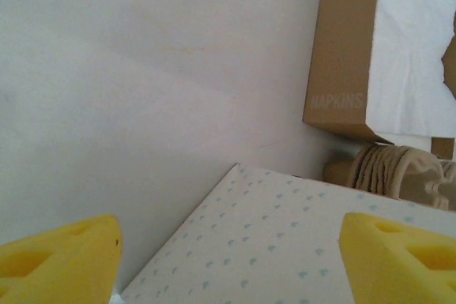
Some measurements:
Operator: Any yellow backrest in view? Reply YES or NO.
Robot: NO
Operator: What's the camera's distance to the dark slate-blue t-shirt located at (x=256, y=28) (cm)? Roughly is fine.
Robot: No dark slate-blue t-shirt in view
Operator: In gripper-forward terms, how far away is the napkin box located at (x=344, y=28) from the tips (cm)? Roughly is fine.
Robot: 20
